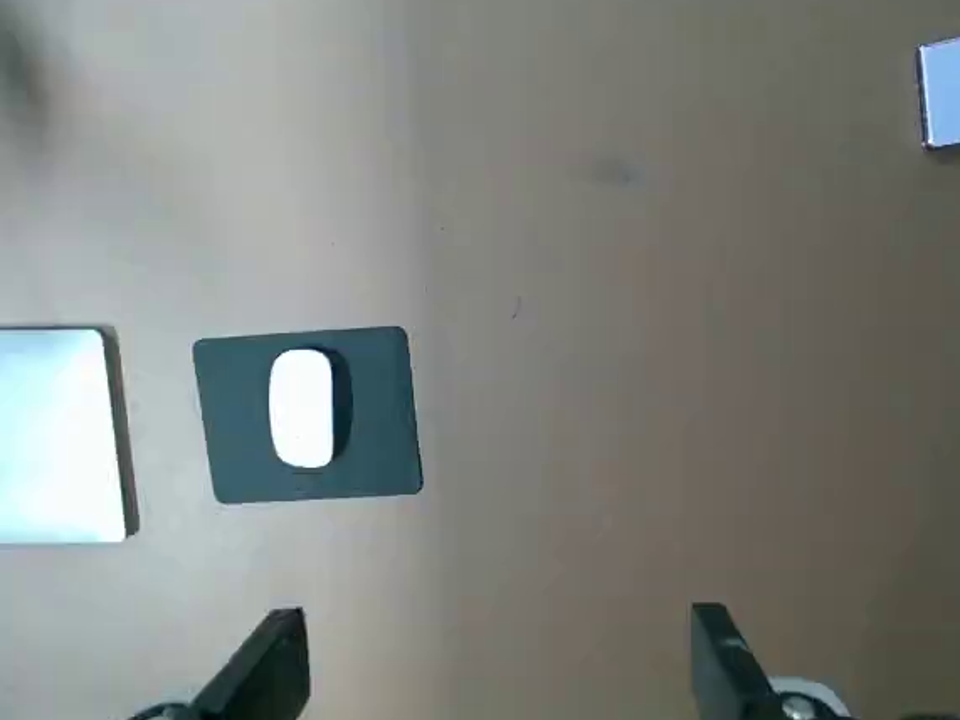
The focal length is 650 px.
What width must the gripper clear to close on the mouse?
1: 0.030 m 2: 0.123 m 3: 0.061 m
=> 3: 0.061 m
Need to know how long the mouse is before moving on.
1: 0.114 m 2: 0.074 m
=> 1: 0.114 m
